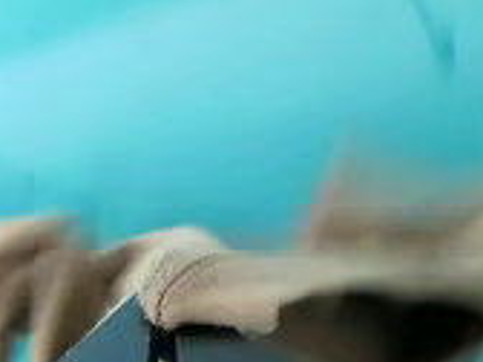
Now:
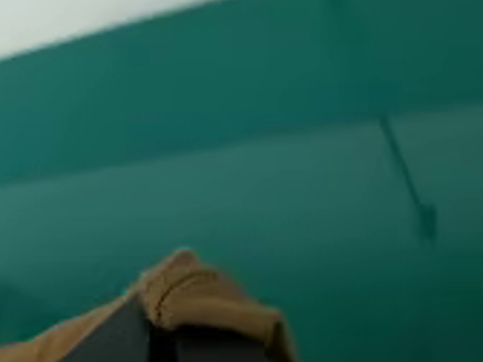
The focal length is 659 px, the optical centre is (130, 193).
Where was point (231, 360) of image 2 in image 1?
on the gripper
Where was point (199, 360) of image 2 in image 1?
on the gripper
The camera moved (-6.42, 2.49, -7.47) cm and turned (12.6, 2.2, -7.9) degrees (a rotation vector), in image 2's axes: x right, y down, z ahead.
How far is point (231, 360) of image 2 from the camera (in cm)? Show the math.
Same point in image 1: it moves with the camera, so can't triangulate
Estimated depth ≈ 14.1 cm
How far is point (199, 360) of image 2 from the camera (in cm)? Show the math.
Same point in image 1: it moves with the camera, so can't triangulate
Estimated depth ≈ 14.3 cm
